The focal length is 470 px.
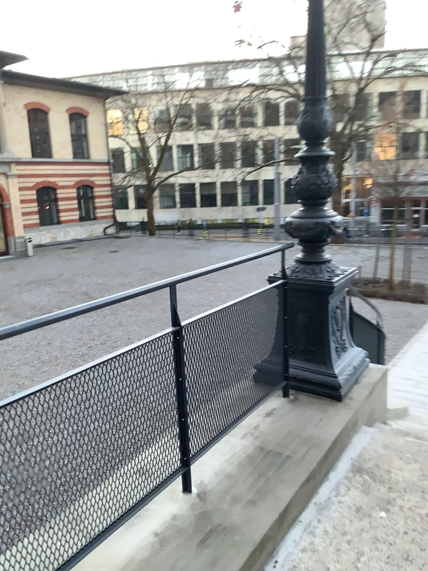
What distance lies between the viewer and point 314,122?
9.71ft

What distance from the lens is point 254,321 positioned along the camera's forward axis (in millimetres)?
2666

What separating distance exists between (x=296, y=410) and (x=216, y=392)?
75 centimetres

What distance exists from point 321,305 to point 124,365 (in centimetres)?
167

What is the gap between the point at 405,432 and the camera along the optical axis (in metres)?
2.94

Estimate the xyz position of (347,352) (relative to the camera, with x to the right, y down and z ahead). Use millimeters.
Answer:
(962, 523, 3365)

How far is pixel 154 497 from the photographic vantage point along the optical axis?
2129mm

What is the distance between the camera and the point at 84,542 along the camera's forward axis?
181cm

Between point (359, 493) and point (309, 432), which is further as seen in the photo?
point (309, 432)

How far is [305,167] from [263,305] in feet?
3.09

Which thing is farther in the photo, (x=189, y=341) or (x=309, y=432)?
(x=309, y=432)

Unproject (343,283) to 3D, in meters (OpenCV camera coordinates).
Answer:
(0.93, 0.03, 3.36)

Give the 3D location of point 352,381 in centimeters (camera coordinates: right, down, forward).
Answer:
(94, 69, 317)

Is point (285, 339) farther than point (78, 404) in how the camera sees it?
Yes

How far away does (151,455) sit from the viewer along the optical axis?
2012 millimetres

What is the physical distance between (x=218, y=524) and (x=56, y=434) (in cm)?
87

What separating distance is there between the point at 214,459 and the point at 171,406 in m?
0.53

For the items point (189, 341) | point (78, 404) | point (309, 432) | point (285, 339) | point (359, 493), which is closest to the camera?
point (78, 404)

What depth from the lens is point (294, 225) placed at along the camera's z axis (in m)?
3.04

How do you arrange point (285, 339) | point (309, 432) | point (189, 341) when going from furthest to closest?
point (285, 339) → point (309, 432) → point (189, 341)

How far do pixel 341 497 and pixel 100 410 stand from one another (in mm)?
1358

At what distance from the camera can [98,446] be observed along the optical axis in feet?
5.65

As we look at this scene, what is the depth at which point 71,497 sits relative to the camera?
1.63m
